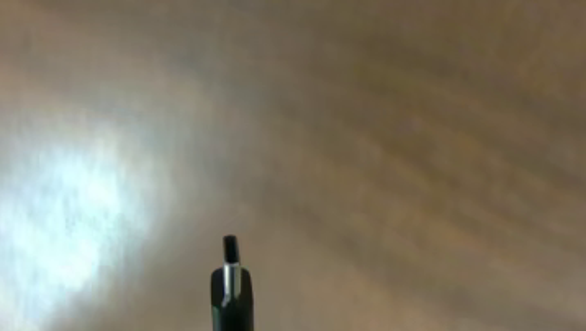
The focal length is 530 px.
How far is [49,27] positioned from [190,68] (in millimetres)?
116

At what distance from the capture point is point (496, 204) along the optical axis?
0.752ft

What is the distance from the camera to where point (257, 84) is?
272mm

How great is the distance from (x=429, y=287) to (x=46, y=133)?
26.1cm

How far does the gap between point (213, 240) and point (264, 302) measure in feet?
0.146

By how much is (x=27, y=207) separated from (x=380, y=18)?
276 mm

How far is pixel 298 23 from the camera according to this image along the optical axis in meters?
0.259

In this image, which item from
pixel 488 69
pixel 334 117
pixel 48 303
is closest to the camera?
pixel 488 69

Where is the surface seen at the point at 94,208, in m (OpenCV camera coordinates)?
(-0.129, 0.028, 0.334)

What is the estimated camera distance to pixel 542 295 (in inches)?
8.87

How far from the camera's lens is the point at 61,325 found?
363 millimetres

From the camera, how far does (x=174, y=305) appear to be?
31.3 centimetres

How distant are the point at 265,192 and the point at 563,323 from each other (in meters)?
0.144

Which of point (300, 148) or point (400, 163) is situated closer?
point (400, 163)

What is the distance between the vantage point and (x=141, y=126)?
309mm

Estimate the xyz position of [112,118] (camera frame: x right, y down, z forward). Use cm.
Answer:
(-11.1, -2.9, 31.9)

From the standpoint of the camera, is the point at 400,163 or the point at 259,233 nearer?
the point at 400,163

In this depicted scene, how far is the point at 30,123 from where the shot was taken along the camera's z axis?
1.156ft

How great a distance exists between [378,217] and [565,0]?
0.113 meters

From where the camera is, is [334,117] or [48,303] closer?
[334,117]

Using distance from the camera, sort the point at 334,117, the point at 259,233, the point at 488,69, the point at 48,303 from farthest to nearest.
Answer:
the point at 48,303 > the point at 259,233 > the point at 334,117 > the point at 488,69

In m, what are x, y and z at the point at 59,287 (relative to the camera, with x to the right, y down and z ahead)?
(-0.165, 0.086, 0.359)

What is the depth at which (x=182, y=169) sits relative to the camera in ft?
0.982
